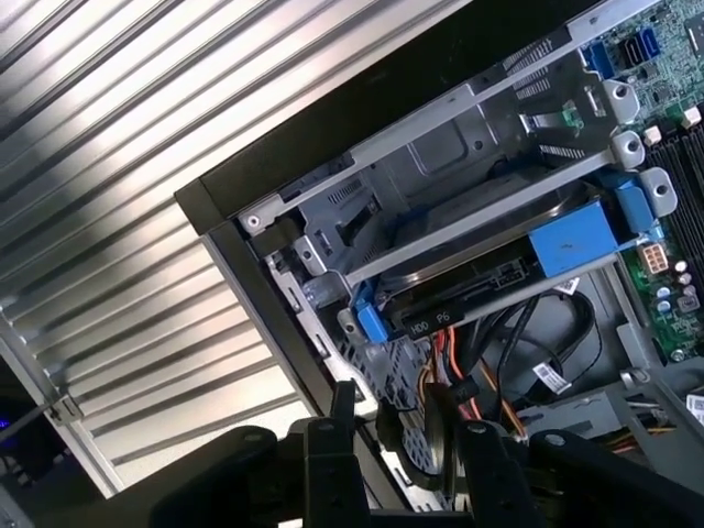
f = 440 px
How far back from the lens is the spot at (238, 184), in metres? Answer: Around 0.161 metres.
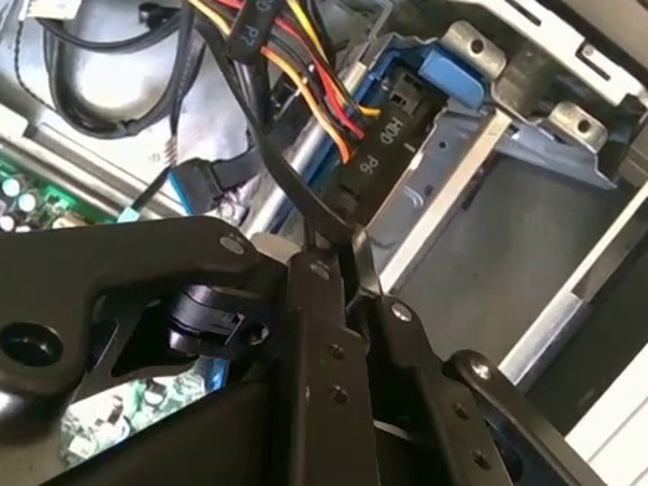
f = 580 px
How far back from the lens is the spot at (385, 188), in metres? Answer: Around 0.164 metres.
